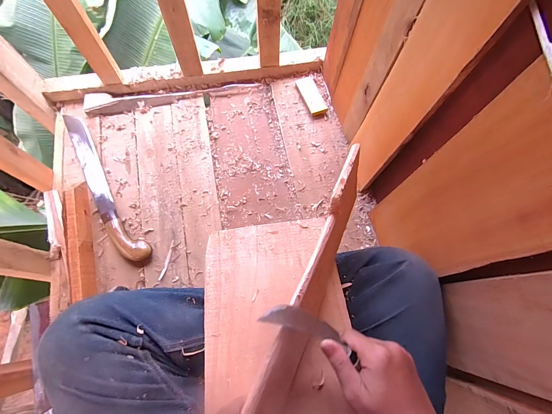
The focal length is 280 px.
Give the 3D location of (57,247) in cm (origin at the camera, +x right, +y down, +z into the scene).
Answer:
(-46.0, 8.5, 59.4)

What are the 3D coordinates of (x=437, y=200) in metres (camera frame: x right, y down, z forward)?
(0.236, -0.010, 0.410)

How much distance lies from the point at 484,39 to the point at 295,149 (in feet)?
1.46

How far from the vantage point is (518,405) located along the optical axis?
13.63 inches

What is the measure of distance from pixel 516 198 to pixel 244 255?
348mm

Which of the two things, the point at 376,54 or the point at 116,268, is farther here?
the point at 116,268

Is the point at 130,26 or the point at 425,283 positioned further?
the point at 130,26

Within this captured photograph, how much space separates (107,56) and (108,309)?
1.924 feet

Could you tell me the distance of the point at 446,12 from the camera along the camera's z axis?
0.34 m

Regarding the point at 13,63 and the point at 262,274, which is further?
the point at 13,63

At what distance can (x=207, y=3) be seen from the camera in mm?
1259

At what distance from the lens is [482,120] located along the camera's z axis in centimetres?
32.2

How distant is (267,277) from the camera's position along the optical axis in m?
0.43

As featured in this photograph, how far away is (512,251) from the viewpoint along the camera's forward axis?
313 mm

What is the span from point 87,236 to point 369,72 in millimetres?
641

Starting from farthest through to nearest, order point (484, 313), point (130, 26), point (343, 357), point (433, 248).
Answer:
point (130, 26) → point (433, 248) → point (484, 313) → point (343, 357)

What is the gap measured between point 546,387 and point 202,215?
23.57 inches

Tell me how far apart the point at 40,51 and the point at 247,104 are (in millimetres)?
1190

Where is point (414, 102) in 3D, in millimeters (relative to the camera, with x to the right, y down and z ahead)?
(206, -155, 420)

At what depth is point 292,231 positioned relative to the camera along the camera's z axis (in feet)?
1.52

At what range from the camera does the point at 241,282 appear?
16.63 inches

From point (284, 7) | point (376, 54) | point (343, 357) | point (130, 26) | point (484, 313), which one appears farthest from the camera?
point (284, 7)

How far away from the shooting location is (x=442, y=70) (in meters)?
0.36
